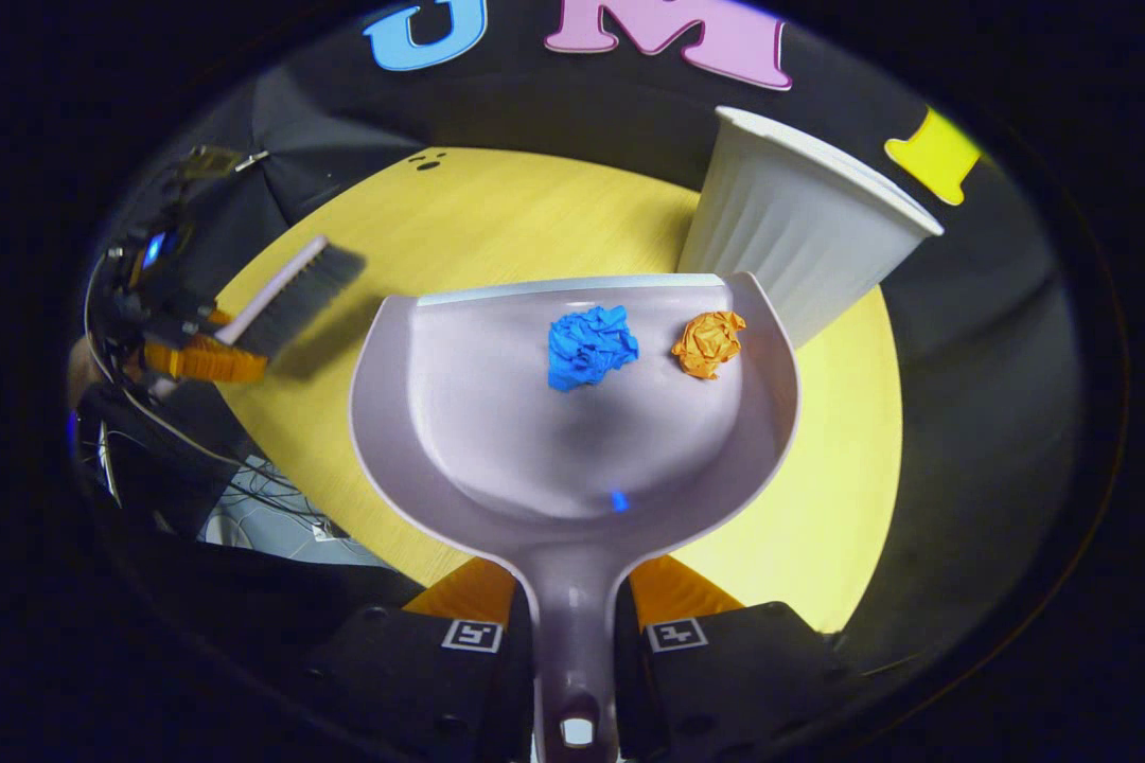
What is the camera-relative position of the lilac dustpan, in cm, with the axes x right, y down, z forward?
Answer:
-4.3, 1.9, 16.4
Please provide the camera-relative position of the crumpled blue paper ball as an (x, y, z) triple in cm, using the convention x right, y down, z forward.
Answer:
1.0, -2.4, 16.8
